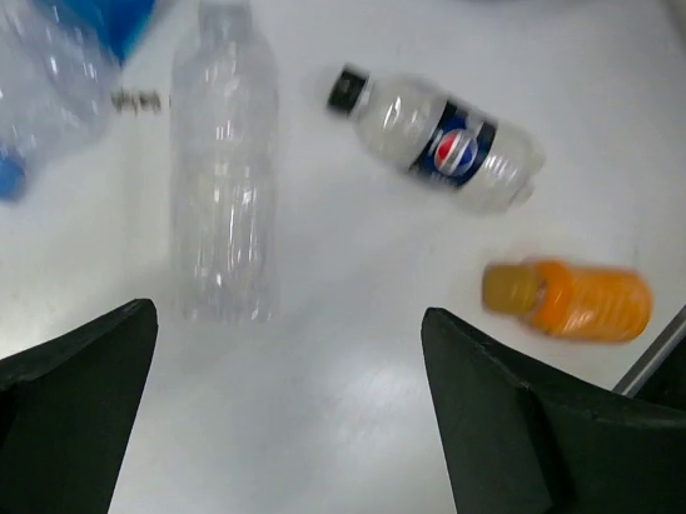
Compute the distance along the gripper's forward axis from the finger tips to the short orange bottle seen at (576, 302).
approx. 12.0 centimeters
How far does the crushed blue-labelled bottle seen at (50, 49) sit from the gripper fingertips?
approx. 20.7 centimeters
what's the side-to-side gap from the fingers to the short orange bottle seen at (576, 302)
20.0 centimeters right
The dark-labelled bottle seen at (445, 145) — how far ahead of the fingertips along the approach axis?
approx. 18.6 centimeters
